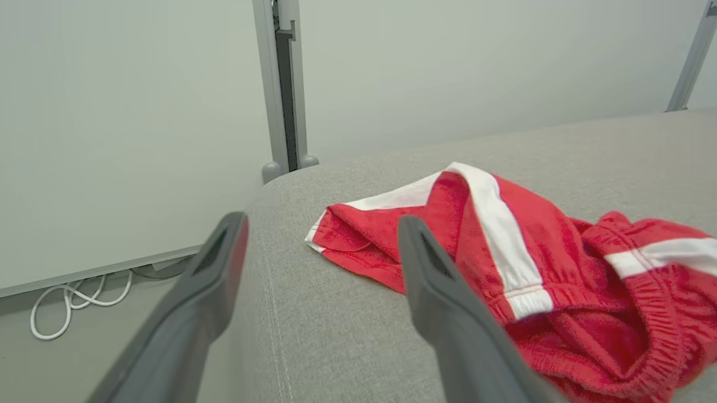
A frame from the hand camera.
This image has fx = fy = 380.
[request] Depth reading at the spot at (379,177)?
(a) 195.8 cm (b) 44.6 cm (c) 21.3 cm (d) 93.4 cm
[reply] b
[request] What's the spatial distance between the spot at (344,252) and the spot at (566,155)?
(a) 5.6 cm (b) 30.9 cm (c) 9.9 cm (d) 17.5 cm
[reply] b
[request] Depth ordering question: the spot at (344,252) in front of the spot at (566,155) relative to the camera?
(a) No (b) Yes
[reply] b
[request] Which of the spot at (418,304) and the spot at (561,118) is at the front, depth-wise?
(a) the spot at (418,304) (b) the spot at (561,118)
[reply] a
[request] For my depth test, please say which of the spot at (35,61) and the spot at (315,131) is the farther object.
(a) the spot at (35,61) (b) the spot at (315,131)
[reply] b
